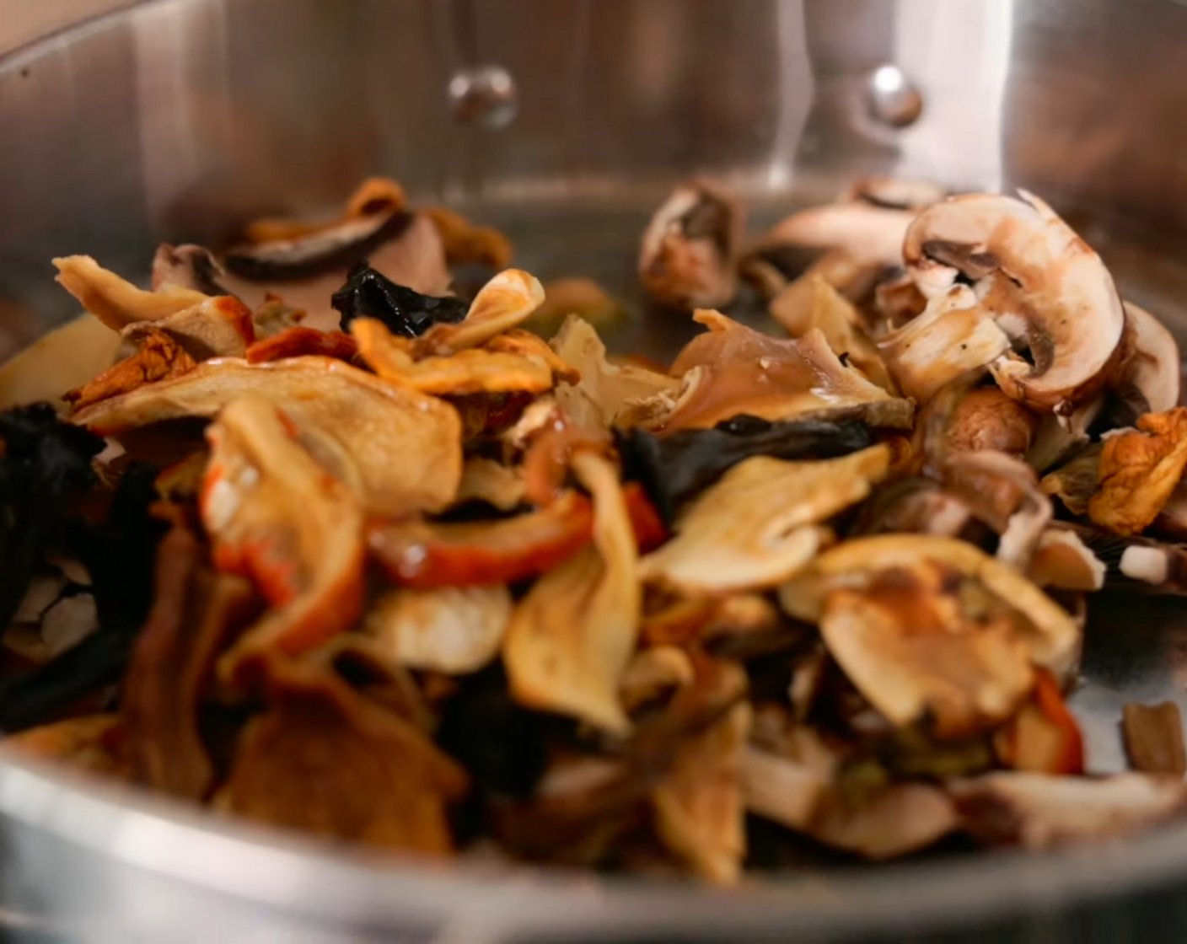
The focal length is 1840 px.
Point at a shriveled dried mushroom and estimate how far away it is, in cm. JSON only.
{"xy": [692, 247], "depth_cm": 40.4}
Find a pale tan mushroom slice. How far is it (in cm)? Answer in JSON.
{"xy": [322, 424], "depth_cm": 29.1}
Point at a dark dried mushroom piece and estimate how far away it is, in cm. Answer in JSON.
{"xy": [724, 452], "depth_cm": 29.5}
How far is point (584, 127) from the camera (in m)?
0.449
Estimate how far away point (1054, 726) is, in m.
0.272
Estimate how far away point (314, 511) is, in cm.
26.9
